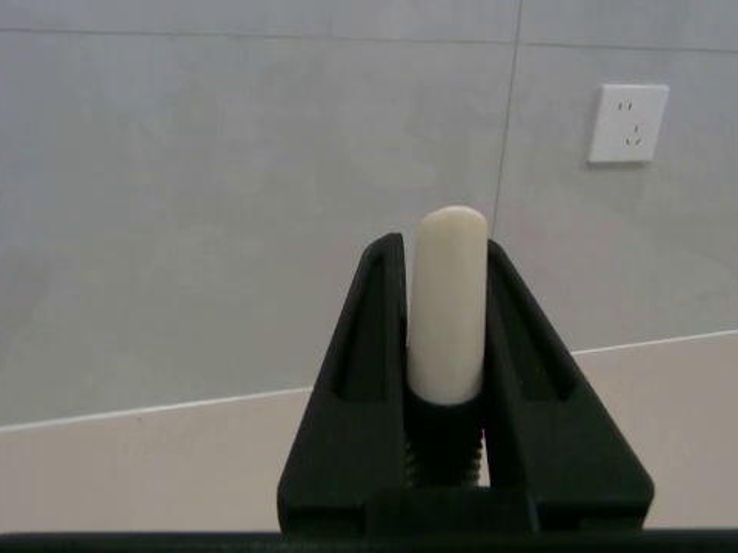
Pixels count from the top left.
What distance separates pixel 435,134 from the camera? (in cm) Number only. 47.9
Range to pixel 49,119? (in cm) Number only. 41.6
Distance of pixel 294,311 from the lens? (in cm) Number only. 54.1
Pixel 435,134 to pixel 294,311, how far? (in cm) Number only. 23.5
